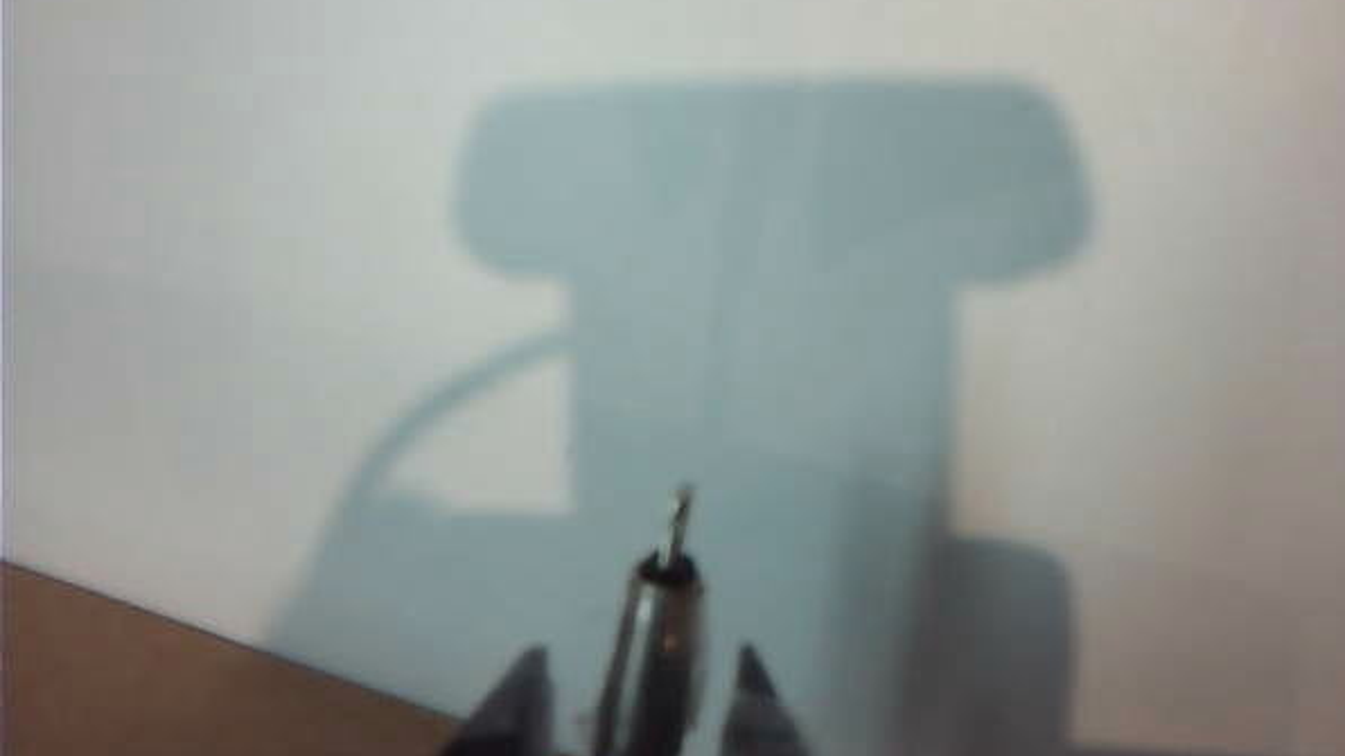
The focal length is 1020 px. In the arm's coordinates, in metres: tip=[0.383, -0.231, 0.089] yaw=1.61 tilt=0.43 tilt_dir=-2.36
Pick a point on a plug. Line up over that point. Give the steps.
Plug: pixel (653, 633)
Going straight down, the gripper lands at: (641, 686)
Error right in the picture ≈ 0.001 m
Error up in the picture ≈ 0.007 m
Picture right, in the arm's axes = (cos(yaw), sin(yaw)) = (cos(1.61), sin(1.61)) = (-0.039, 0.999)
Picture up, in the arm's axes = (-sin(yaw), cos(yaw)) = (-0.999, -0.039)
Move = error right × picture right + error up × picture up = 0.001 × (-0.039, 0.999) + 0.007 × (-0.999, -0.039) = (-0.007, 0.001) m
Goal = tip + move = (0.383, -0.231) + (-0.007, 0.001) = (0.376, -0.230) m
Distance to move = √((-0.007)² + 0.001²) = 0.007 m
Already lined up (within 0.02 m)? 0.007 < 0.02, so yes
